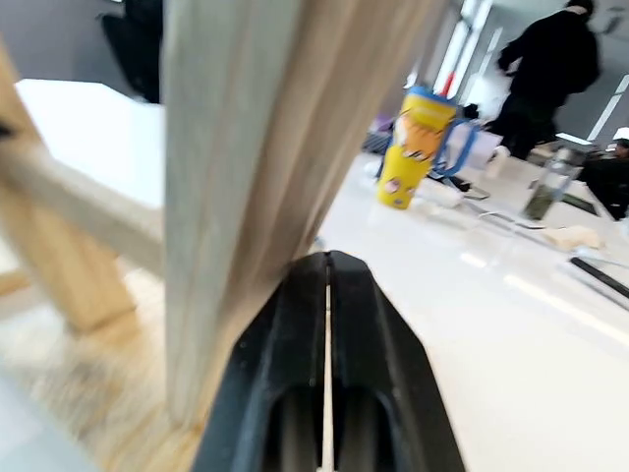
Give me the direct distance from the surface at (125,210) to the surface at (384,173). 0.515 m.
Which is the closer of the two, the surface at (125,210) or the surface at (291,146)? The surface at (291,146).
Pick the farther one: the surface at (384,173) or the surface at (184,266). The surface at (384,173).
